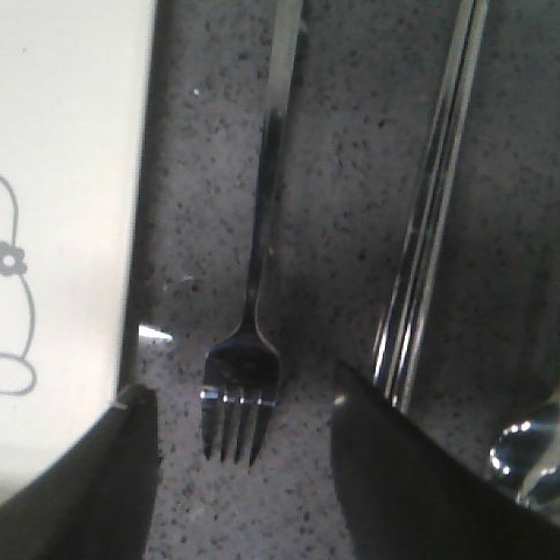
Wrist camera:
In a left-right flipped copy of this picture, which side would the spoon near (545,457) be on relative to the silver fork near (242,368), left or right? left
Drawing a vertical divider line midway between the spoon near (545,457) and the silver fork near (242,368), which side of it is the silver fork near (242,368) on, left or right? left
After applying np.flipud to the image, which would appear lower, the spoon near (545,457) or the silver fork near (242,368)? the silver fork
